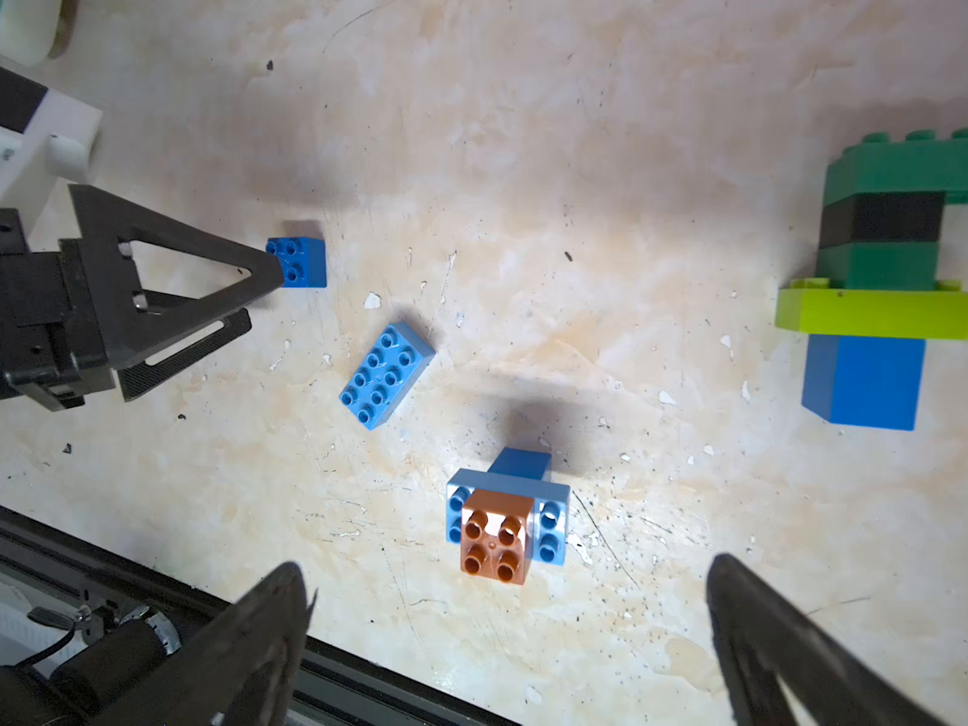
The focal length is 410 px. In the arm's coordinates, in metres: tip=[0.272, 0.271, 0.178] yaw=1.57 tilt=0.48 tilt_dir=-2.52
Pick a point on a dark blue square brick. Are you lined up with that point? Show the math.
Dark blue square brick: at (297, 264)
Where the gripper would land: (584, 418)
Error right in the picture ≈ -0.189 m
Error up in the picture ≈ 0.091 m
Picture right, in the arm's axes = (cos(yaw), sin(yaw)) = (cos(1.57), sin(1.57)) = (0.001, 1.000)
Picture up, in the arm's axes = (-sin(yaw), cos(yaw)) = (-1.000, 0.001)
Move = error right × picture right + error up × picture up = -0.189 × (0.001, 1.000) + 0.091 × (-1.000, 0.001) = (-0.091, -0.189) m
New position = tip + move = (0.272, 0.271) + (-0.091, -0.189) = (0.181, 0.082) m
Distance to move = √((-0.091)² + (-0.189)²) = 0.210 m
Lined up (within 0.02 m)? 0.210 ≥ 0.02, so no
